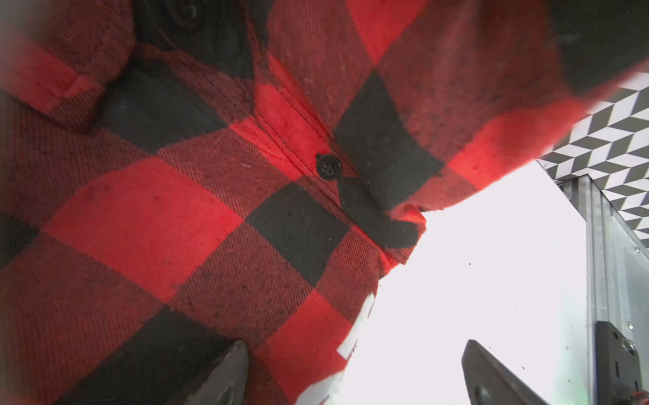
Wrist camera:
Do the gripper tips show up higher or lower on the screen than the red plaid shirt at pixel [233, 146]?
Lower

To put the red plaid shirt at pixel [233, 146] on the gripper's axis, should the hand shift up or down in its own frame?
Up

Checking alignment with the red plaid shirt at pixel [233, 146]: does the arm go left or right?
Left

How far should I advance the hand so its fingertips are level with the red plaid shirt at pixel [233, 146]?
1.6 inches

